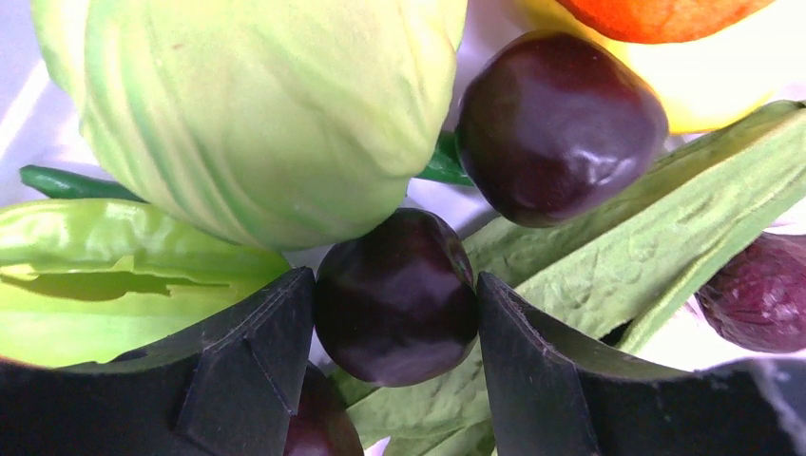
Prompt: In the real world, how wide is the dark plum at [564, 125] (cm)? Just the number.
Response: 5.3

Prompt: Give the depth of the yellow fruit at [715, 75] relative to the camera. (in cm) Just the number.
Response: 14.1

